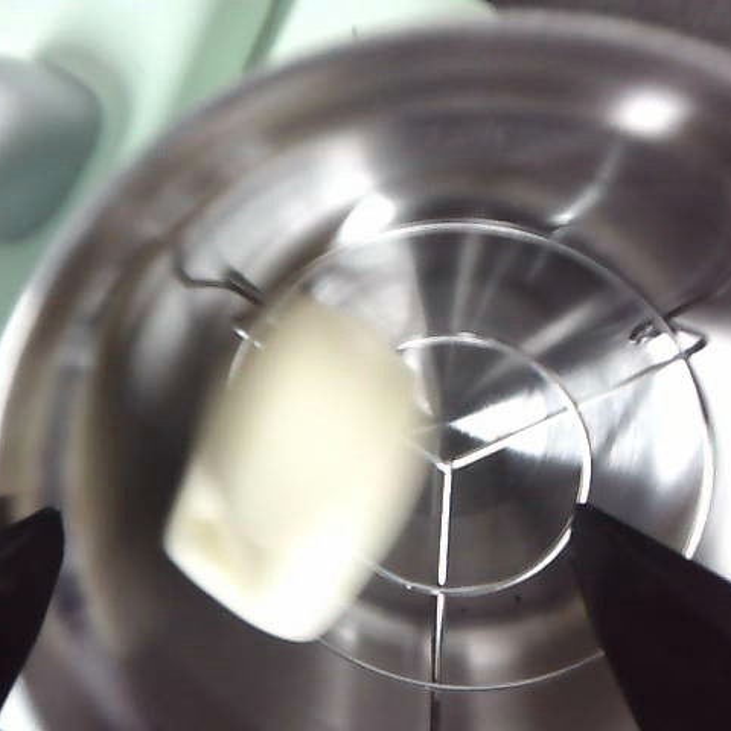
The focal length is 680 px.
Operator: For a student exercise: find the displacement, in the gripper frame, from the fingertips to the smooth bun at (297, 465). No need to be exact.
Robot: 0 cm to the left, 1 cm up and 0 cm forward
